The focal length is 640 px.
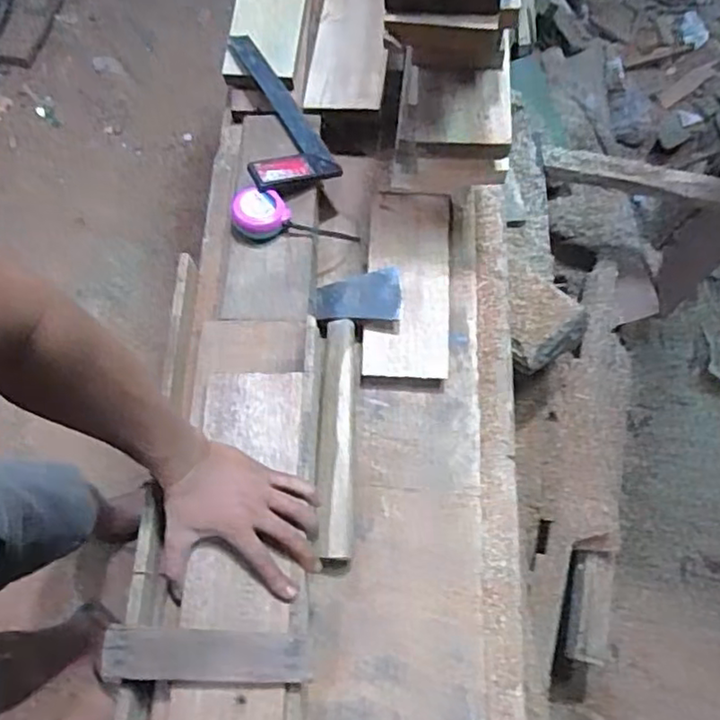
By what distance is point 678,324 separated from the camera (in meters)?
1.80

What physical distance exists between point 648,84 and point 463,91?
1375mm

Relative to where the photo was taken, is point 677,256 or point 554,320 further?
point 677,256

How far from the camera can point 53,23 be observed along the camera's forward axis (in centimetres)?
198.0

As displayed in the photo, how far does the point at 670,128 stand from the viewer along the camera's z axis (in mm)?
1856

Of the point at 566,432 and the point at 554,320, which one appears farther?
the point at 566,432

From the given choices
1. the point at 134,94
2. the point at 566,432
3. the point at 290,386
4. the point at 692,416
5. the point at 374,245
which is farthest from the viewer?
the point at 134,94

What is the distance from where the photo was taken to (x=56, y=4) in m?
2.04

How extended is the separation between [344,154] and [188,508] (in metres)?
0.60

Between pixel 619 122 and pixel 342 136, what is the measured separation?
109.0 centimetres

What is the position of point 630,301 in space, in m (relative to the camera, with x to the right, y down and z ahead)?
(0.555, -0.117, 1.349)

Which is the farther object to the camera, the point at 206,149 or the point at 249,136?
the point at 206,149

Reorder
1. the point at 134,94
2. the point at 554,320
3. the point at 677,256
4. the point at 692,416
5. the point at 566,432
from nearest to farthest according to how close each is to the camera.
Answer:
1. the point at 554,320
2. the point at 566,432
3. the point at 677,256
4. the point at 692,416
5. the point at 134,94

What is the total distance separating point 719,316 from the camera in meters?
1.78

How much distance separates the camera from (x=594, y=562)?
51.30 inches

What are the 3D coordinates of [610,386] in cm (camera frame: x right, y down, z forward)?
(54.3, 6.1, 141.8)

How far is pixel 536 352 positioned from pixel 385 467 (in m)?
0.37

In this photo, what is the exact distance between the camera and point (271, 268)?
2.642ft

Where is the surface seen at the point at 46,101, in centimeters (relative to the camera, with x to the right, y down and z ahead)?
(-89.2, -72.8, 184.6)

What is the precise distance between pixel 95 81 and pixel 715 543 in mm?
2039

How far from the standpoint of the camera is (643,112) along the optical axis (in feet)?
5.92

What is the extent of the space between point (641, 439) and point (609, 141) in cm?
73.2

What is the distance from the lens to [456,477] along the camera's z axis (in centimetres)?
76.0
